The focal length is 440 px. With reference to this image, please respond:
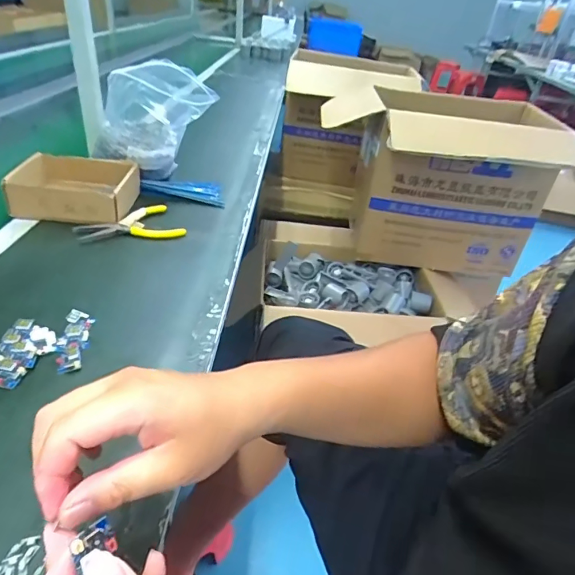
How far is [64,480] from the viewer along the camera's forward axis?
0.239m

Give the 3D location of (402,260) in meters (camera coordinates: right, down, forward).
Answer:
(0.359, -0.083, 1.377)

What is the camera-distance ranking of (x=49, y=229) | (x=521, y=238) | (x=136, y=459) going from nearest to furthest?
(x=136, y=459)
(x=49, y=229)
(x=521, y=238)

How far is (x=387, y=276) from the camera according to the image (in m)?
1.381

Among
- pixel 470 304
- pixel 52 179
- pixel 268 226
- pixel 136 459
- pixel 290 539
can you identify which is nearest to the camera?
pixel 136 459

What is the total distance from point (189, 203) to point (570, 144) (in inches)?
37.65

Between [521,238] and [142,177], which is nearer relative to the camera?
[142,177]

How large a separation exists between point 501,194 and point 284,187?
995mm

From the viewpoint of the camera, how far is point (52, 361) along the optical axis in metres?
0.439

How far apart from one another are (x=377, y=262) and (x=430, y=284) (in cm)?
19.3

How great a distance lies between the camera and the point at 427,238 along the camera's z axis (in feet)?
4.304

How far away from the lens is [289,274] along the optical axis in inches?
54.32

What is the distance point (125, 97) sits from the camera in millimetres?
772

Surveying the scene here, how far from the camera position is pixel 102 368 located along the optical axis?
0.457 m

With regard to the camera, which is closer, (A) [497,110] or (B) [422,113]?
(B) [422,113]

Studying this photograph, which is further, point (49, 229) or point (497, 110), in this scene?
point (497, 110)

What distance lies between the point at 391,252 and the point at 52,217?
964 mm

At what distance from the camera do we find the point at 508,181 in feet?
3.899

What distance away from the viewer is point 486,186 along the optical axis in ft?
3.963

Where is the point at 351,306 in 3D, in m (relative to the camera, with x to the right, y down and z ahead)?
(0.183, 0.054, 1.256)

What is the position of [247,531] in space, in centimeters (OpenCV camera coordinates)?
(-9.2, 56.6, 102.3)

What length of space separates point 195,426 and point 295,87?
163.1cm

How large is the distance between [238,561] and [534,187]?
1205 mm
